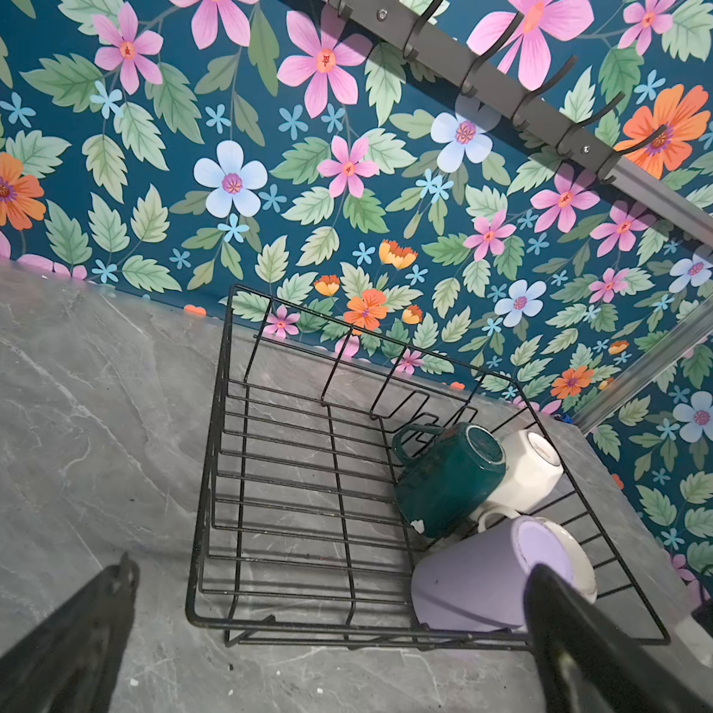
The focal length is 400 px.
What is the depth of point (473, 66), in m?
0.42
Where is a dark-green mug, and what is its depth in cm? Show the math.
Pixel: (454, 476)
Opposite edges: (398, 481), (501, 480)
Size in the image = √((501 − 398)² + (481 − 480)²) = 103 px
Real size ≈ 11.3 cm
Depth = focal length × real size ÷ size in the image = 400 × 11.3 ÷ 103 = 43.9 cm
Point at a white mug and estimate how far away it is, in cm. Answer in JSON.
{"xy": [533, 473], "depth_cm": 44.1}
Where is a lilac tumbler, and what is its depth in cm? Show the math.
Pixel: (469, 580)
Opposite edges: (416, 617), (564, 550)
Size in the image = √((564 − 416)² + (617 − 550)²) = 162 px
Real size ≈ 14.5 cm
Depth = focal length × real size ÷ size in the image = 400 × 14.5 ÷ 162 = 35.8 cm
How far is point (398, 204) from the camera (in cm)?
55.1
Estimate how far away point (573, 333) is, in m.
0.74
